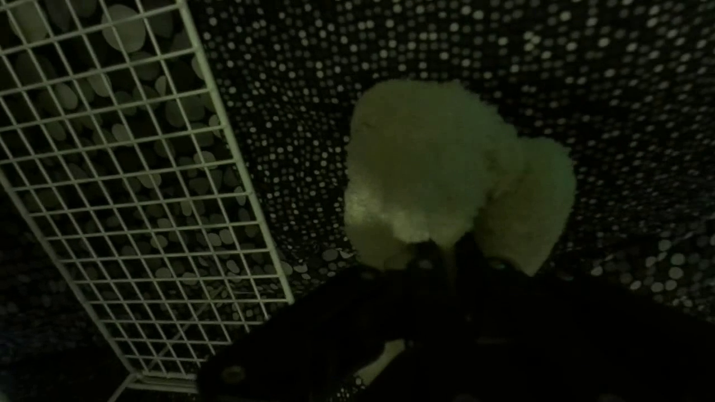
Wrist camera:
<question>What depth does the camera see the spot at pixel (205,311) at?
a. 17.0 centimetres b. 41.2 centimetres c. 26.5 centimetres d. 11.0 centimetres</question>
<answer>b</answer>
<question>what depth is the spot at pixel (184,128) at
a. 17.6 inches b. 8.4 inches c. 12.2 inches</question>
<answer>c</answer>
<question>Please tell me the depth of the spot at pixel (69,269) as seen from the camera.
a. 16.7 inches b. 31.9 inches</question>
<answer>a</answer>
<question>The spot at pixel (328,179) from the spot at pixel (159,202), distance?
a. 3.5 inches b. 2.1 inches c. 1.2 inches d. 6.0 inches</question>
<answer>d</answer>
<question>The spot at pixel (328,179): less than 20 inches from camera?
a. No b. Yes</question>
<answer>b</answer>
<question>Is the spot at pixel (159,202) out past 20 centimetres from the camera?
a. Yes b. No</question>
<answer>a</answer>
